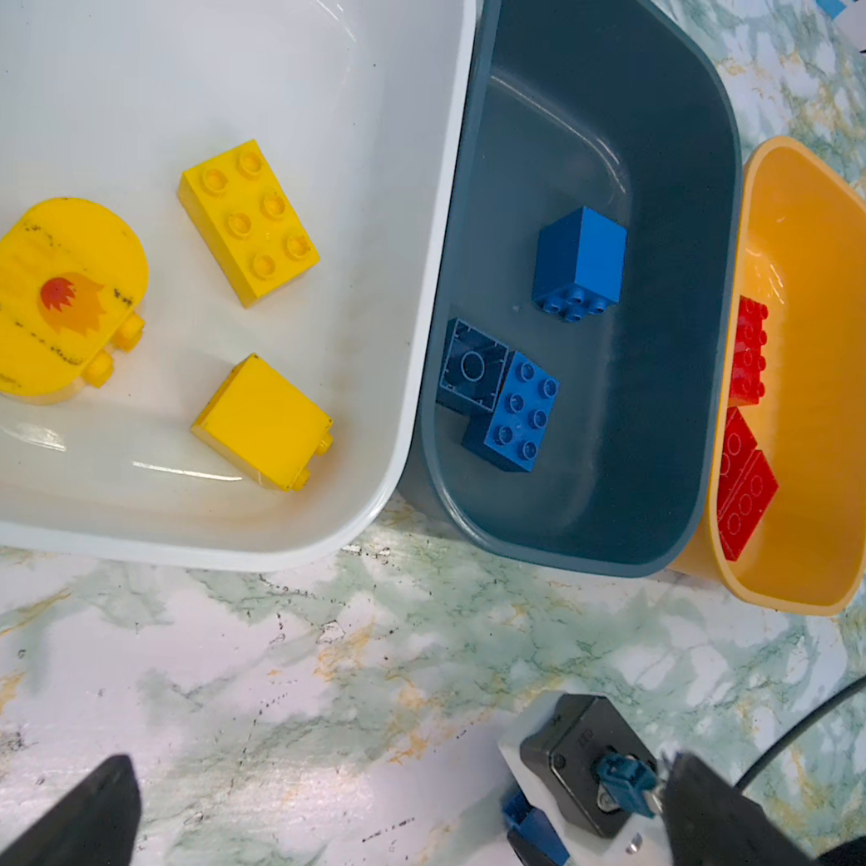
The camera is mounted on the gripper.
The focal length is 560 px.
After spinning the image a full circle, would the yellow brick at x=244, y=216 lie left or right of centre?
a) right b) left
b) left
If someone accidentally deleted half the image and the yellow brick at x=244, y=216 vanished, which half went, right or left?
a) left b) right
a) left
